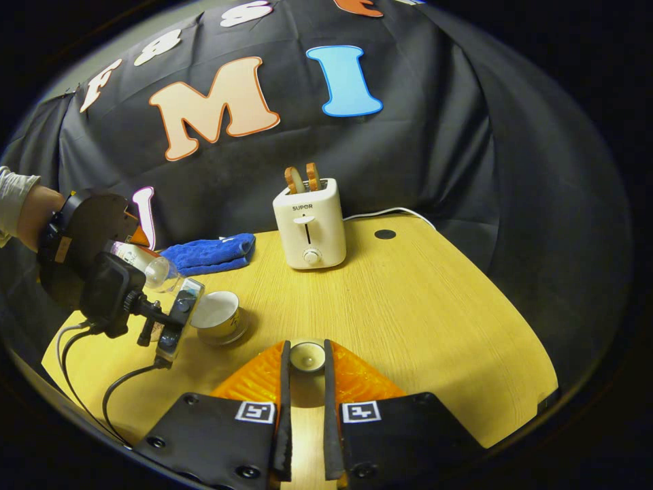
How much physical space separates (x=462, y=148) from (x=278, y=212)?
57.9cm

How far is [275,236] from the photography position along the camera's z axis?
0.660m

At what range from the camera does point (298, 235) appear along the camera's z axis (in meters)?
0.407

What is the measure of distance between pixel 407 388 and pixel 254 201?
2.164 ft

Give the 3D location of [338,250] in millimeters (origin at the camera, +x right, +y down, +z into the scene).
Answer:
(24, 13, 427)

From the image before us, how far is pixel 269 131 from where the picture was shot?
53.7cm

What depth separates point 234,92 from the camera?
44.5 centimetres

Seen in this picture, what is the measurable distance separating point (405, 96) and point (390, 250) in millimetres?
494

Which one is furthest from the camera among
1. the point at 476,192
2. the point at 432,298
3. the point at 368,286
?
the point at 476,192

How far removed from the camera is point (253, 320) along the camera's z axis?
32.5cm

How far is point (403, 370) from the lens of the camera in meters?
0.200

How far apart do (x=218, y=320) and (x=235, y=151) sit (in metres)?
0.547

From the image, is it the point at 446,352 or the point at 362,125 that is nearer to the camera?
the point at 446,352

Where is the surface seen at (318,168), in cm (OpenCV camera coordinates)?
(-1.9, -24.9, 59.3)

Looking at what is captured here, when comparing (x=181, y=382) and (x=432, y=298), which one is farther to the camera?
(x=432, y=298)

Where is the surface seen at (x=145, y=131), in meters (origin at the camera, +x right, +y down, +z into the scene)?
(-0.586, -0.446, 0.436)

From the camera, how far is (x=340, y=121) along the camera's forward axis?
0.519 m

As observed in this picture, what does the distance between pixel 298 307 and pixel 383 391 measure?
0.275 metres

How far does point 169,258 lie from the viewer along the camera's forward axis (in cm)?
54.1

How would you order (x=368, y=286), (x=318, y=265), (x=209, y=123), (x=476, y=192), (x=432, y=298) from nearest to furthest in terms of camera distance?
(x=432, y=298) < (x=368, y=286) < (x=318, y=265) < (x=209, y=123) < (x=476, y=192)

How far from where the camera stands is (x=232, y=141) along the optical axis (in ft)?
1.780

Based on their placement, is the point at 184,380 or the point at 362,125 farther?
the point at 362,125

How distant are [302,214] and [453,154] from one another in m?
0.503
